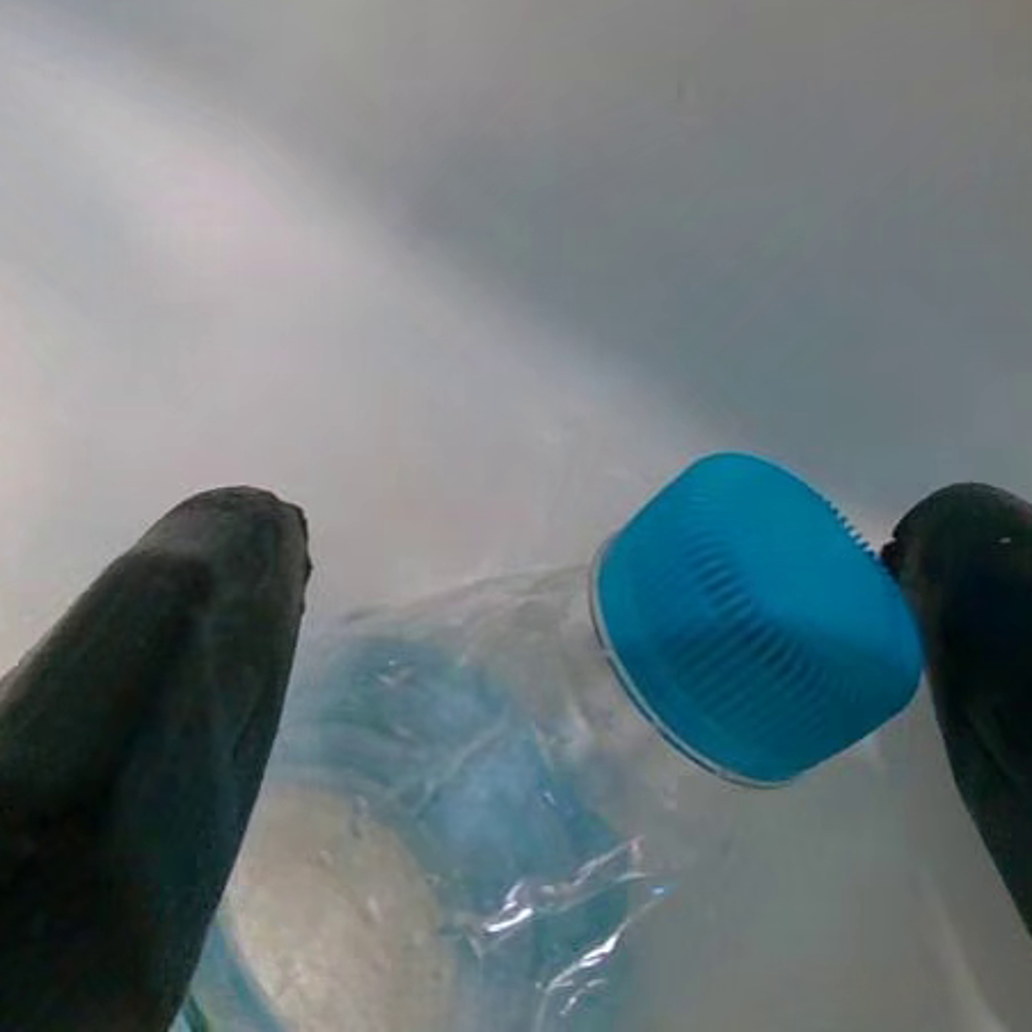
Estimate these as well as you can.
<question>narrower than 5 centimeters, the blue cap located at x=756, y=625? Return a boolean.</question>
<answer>True</answer>
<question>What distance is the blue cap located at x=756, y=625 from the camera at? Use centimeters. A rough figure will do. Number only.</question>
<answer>8</answer>
